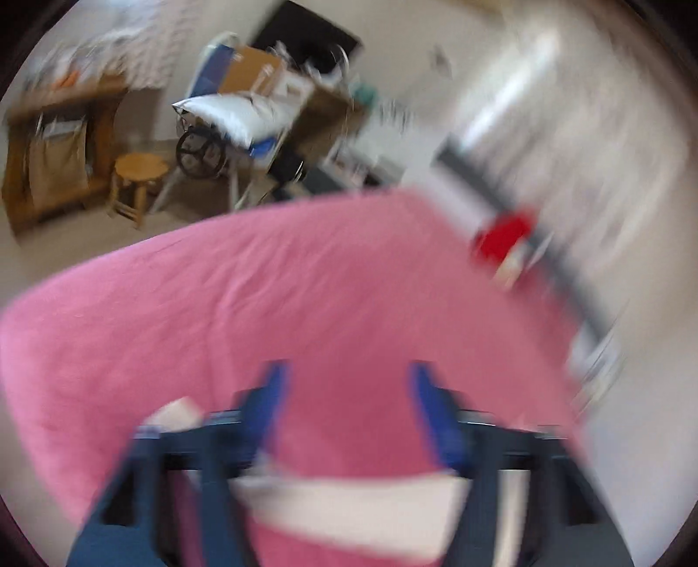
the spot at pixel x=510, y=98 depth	115.0 centimetres
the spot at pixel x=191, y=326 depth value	30.5 centimetres
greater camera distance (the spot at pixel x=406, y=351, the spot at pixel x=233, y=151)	The spot at pixel x=233, y=151
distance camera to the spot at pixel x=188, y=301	32.3 centimetres
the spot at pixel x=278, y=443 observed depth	27.3 centimetres
